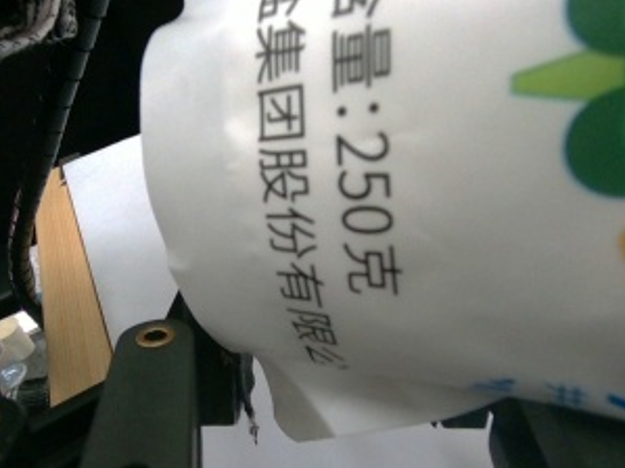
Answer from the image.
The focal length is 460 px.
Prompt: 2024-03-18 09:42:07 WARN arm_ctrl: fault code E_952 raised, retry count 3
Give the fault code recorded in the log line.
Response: The fault code recorded is E_952.

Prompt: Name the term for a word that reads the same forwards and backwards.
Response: Palindrome

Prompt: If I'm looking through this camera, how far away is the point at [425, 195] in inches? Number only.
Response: 2.0

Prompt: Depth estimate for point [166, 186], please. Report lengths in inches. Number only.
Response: 2.6

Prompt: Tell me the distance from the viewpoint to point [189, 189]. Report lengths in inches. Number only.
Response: 2.5

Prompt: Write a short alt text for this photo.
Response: White package with Chinese text near a black gripper

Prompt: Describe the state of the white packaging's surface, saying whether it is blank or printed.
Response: Printed

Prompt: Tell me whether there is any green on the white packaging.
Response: Yes, there is.

